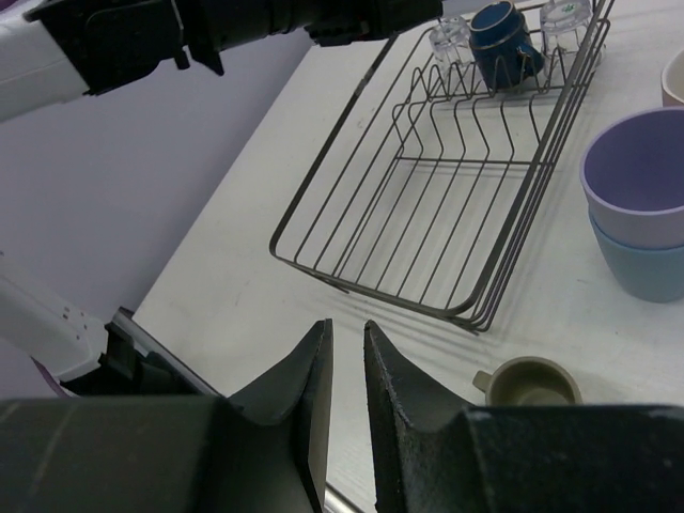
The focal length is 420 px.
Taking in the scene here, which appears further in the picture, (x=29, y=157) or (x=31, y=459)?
(x=29, y=157)

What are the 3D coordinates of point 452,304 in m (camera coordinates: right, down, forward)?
(0.105, 0.042, 0.434)

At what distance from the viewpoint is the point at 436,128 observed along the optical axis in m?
0.578

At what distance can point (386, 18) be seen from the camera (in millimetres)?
324

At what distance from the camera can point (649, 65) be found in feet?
1.457

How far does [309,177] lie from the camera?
1.604 ft

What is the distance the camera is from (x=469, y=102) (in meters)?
0.568

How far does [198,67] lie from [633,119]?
782 mm

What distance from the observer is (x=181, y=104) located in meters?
0.802

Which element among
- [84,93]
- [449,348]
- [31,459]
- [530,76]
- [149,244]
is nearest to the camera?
[31,459]

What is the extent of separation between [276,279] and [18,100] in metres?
0.372

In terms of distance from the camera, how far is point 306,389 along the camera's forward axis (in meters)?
0.088

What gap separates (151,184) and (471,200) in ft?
2.006

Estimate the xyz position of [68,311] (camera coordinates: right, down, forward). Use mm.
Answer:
(-318, 55, 469)

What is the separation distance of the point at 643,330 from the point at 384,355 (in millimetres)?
320

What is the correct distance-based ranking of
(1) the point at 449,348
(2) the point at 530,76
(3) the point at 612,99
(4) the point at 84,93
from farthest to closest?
(2) the point at 530,76
(3) the point at 612,99
(1) the point at 449,348
(4) the point at 84,93

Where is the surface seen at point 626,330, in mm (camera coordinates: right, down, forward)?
(225, 55, 338)

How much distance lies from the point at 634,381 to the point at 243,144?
2.700 ft

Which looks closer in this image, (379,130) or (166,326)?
(379,130)

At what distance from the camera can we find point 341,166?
0.656 m

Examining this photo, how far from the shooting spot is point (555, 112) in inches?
13.76

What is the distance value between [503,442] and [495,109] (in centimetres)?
57.0

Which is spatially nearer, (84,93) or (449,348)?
(84,93)
